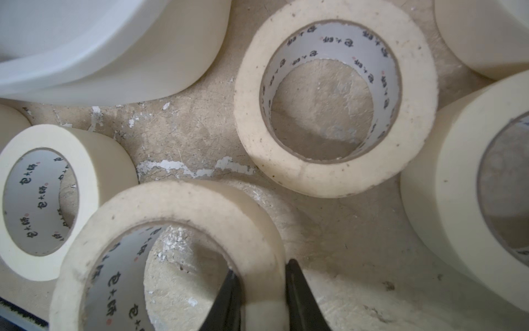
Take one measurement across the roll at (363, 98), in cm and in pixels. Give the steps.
True size: about 11.4 cm
Endpoints: (234, 98), (437, 98)
Size in the image = 437 - 234 = 203 px
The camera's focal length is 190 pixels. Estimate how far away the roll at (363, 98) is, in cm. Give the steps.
Depth = focal length * true size / size in the image = 190 * 11.4 / 203 = 10.7 cm
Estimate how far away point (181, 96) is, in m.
0.168
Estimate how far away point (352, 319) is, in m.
0.136
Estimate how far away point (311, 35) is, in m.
0.121
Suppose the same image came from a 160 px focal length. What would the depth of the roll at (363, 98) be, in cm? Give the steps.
Depth = focal length * true size / size in the image = 160 * 11.4 / 203 = 9.0 cm
